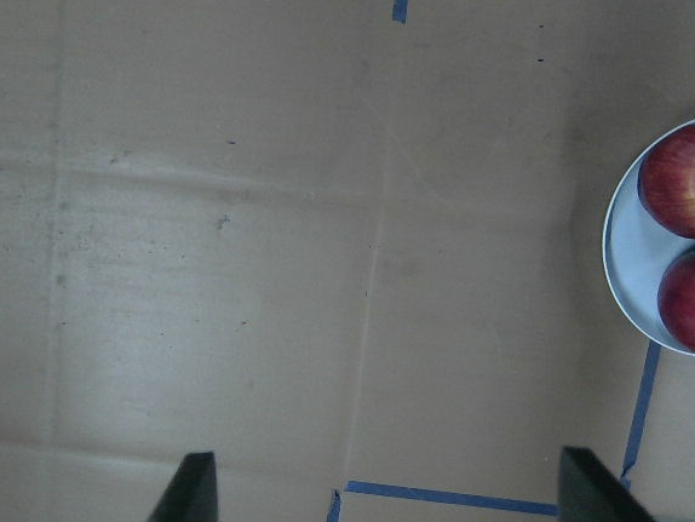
What's the depth to the spot at (21, 382)? [centimetres] No need to be exact. Write numbers in words. forty-five centimetres
What's the z-distance of the spot at (568, 371) from the camera? [centimetres] No need to be exact. Write numbers in words. forty-five centimetres
Range to the spot at (181, 331)? [centimetres] No need to be exact. Write numbers in words. forty-five centimetres
How far from the camera would you say the spot at (503, 231) is? [centimetres] No need to be exact. Write numbers in words. forty-three centimetres
Please estimate how far the spot at (568, 371) lies from the spot at (21, 382). [centimetres] No need to be exact. Write numbers in words. forty-four centimetres
